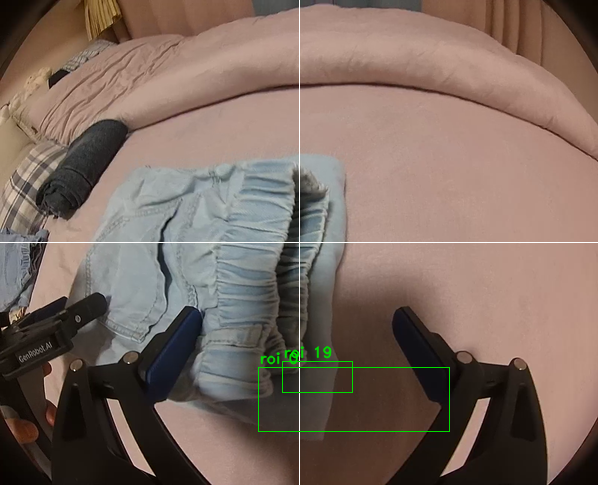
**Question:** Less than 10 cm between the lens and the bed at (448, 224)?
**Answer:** No.

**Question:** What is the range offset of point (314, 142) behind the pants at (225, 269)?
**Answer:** About 11.6 cm further away.

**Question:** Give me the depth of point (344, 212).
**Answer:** Roughly 15.8 cm from the viewpoint.

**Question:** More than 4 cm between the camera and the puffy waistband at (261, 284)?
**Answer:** Yes.

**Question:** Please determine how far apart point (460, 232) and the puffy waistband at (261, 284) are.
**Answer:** I'd say 13.9 cm.

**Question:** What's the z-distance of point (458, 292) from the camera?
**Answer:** 11.7 cm.

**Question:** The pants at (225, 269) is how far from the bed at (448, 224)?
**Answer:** Just about 14.9 cm.

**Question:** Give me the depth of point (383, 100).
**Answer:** That's 24.2 cm.

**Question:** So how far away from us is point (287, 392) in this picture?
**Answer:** 9.8 cm, roughly.

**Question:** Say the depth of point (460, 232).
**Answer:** Maybe 13.7 cm.

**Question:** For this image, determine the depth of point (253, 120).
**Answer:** That's 26.2 cm.

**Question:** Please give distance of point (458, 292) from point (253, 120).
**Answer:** Somewhere around 28.5 cm.

